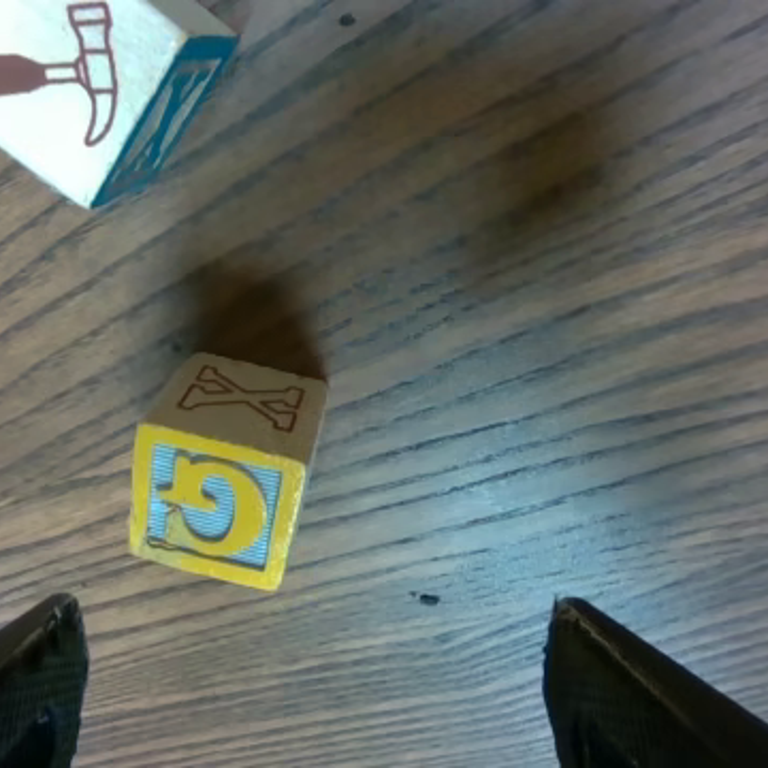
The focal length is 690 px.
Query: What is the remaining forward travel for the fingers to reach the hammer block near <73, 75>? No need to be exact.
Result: 3 centimetres.
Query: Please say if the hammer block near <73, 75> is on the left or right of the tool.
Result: Left.
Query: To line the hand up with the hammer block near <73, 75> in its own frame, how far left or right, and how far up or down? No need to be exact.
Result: 3 centimetres to the left and 7 centimetres up.
